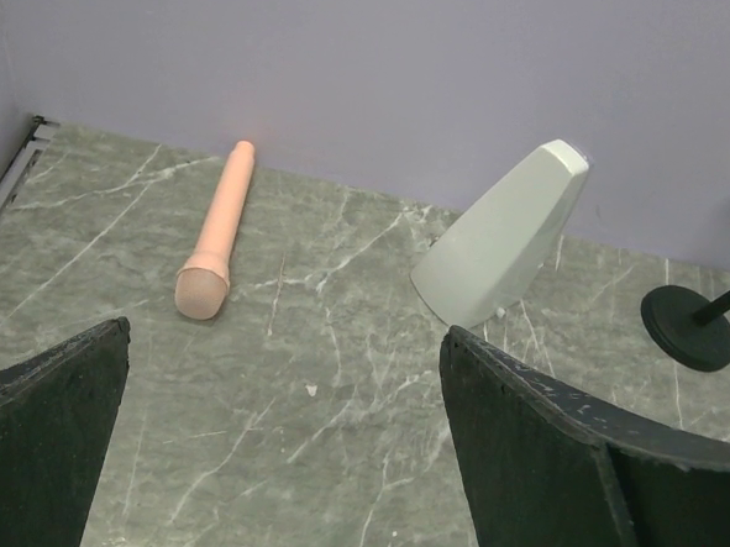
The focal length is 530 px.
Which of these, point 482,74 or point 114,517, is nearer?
point 114,517

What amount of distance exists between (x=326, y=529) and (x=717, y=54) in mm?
548

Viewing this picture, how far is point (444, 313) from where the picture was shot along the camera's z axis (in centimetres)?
56.7

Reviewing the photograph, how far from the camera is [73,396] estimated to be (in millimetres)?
107

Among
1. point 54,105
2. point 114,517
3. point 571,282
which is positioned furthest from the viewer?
point 571,282

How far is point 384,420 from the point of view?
1.601ft

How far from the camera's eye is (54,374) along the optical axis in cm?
9.8

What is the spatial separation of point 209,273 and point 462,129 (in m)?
0.317

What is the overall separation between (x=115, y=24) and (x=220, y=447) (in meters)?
0.417

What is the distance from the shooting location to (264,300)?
521 millimetres

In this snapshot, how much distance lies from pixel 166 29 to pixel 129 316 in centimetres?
28.4

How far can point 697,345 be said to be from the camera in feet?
2.108

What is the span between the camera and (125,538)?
37.0 cm

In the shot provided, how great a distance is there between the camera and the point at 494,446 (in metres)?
0.110

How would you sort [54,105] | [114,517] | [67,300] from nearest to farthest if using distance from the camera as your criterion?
[114,517] < [67,300] < [54,105]

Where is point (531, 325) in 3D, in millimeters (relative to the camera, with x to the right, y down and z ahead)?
(180, 57, 606)

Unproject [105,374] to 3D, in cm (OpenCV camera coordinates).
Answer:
(-6.4, 2.5, 12.4)

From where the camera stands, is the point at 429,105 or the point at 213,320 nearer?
the point at 213,320

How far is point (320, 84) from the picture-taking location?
0.552 meters

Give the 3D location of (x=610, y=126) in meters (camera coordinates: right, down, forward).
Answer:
(0.256, -0.155, 0.589)

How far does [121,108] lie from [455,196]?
40.4 cm

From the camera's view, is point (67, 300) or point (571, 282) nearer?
point (67, 300)

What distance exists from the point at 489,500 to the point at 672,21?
53.5cm
